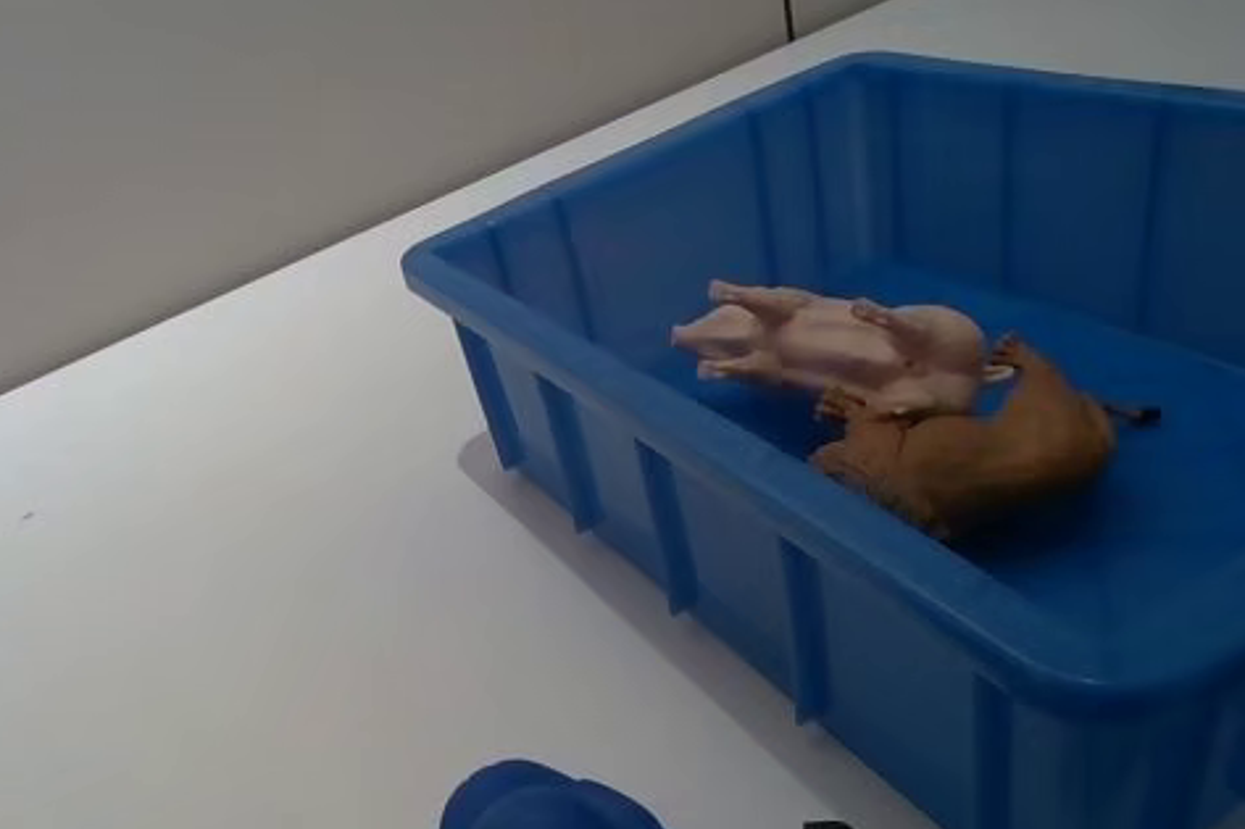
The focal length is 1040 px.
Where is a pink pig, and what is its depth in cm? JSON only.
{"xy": [912, 359], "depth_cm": 24.9}
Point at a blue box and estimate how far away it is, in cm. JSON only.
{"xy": [1104, 675], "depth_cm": 12.8}
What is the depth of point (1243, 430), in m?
0.25
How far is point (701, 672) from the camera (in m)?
0.24
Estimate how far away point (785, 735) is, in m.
0.22
